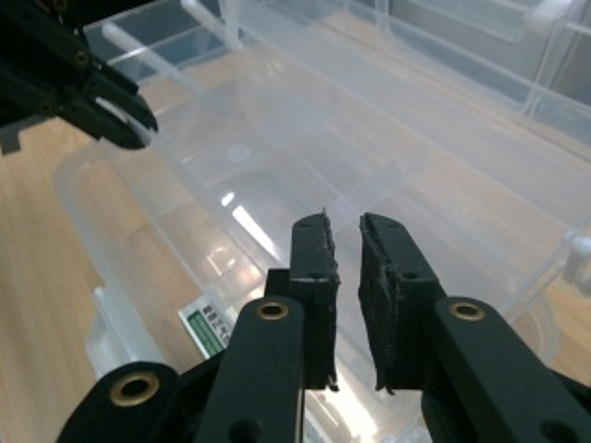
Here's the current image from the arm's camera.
Q: camera to pixel (0,294) distance pls
Report lengths in centimeters. Number only.
A: 35.4
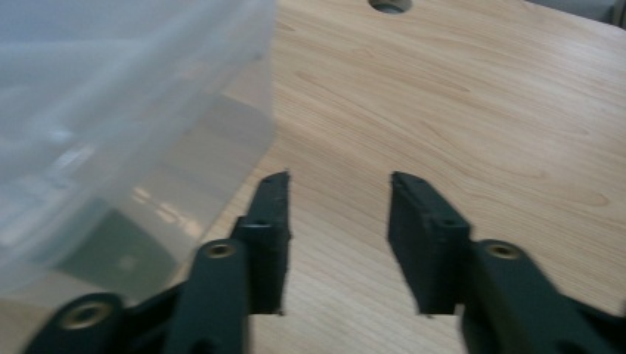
Q: camera to pixel (458,27) distance pls
Report lengths in centimeters. Number only.
A: 33.6
